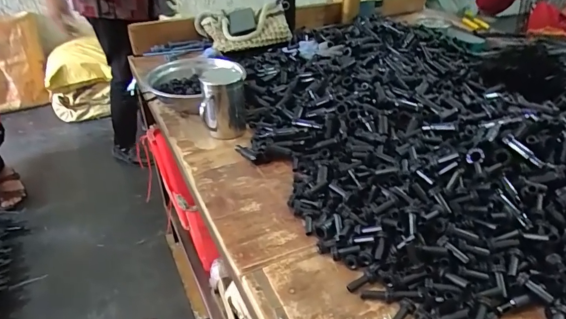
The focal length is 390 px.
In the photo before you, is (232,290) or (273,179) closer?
(273,179)

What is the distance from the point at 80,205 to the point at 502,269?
169.7cm

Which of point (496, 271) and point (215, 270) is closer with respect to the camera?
point (496, 271)

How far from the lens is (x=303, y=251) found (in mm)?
524

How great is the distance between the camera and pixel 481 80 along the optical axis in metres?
0.888

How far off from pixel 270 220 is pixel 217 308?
66.9 cm

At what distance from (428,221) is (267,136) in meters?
0.350

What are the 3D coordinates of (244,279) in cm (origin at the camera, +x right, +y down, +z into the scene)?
(-4.9, 15.2, 49.1)

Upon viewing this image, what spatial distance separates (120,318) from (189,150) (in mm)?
848

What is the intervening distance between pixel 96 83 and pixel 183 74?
4.562 feet

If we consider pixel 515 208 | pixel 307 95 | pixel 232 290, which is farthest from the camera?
pixel 232 290

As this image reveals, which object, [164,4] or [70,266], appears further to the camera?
[164,4]

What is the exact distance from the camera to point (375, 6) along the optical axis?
1.444 m

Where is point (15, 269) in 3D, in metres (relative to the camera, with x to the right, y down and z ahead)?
(-0.903, 0.373, 1.320)

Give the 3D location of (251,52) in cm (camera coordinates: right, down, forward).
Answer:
(-8.7, -29.5, 106.6)

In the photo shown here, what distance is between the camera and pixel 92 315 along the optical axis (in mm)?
1295

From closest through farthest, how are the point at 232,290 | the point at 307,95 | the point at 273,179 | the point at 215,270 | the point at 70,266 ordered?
the point at 273,179
the point at 307,95
the point at 232,290
the point at 215,270
the point at 70,266

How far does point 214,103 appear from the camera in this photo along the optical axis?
27.99 inches

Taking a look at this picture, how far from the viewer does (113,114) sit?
213.9 centimetres

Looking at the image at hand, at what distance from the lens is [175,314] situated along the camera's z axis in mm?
1275

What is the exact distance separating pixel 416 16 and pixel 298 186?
3.682 feet

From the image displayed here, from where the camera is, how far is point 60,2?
1.310m

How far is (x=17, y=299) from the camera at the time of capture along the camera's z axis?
1.239 meters
